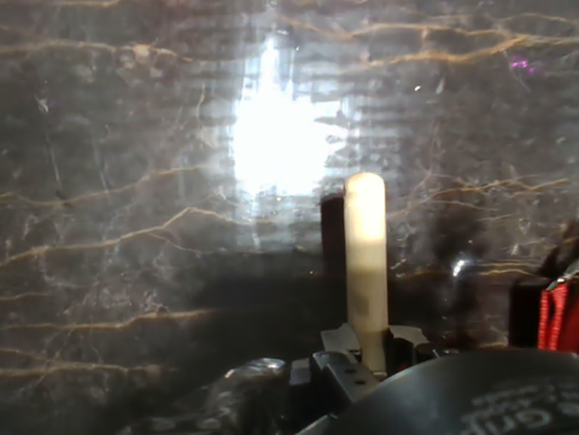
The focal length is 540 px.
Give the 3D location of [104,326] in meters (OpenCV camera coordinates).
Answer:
(-0.085, 0.050, 0.250)

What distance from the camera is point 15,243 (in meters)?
0.25

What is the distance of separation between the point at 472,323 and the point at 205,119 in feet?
0.52

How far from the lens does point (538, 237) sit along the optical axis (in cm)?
26.2

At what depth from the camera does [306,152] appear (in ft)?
0.84

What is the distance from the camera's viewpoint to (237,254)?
0.831ft

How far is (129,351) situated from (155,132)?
10.1 cm

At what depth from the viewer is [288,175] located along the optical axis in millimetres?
254

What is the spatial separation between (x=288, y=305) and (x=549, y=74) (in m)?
0.16

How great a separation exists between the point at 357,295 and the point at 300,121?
3.85 inches

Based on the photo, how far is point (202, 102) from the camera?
0.825ft

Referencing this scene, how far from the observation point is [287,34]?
0.25 metres

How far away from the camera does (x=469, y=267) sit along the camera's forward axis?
0.855ft

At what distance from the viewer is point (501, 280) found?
0.858 feet

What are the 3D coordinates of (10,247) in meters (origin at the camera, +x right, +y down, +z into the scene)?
(-0.127, 0.013, 0.246)

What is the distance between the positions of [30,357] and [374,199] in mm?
174

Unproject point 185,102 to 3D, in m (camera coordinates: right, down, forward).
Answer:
(-0.048, -0.053, 0.251)

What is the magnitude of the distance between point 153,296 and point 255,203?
6.4 centimetres
